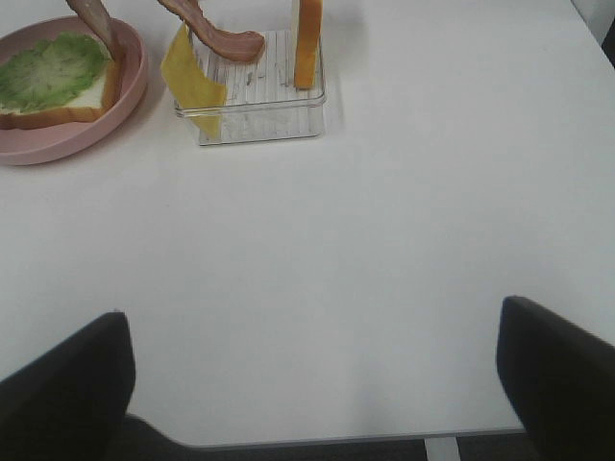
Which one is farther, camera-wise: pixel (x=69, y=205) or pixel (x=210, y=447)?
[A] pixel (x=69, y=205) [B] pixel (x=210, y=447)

A

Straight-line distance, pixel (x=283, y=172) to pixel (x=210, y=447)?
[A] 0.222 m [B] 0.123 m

A

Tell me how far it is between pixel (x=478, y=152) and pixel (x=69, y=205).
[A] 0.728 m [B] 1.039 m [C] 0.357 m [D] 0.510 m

C

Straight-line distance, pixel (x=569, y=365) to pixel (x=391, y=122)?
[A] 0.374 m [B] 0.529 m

A

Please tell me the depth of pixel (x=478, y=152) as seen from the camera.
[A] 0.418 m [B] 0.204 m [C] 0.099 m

A

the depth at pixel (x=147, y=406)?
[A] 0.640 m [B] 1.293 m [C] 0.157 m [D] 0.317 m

D

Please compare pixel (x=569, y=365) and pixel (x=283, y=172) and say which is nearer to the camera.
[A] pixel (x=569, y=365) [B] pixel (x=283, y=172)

A

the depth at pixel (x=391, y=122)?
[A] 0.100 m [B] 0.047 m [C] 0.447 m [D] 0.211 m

C

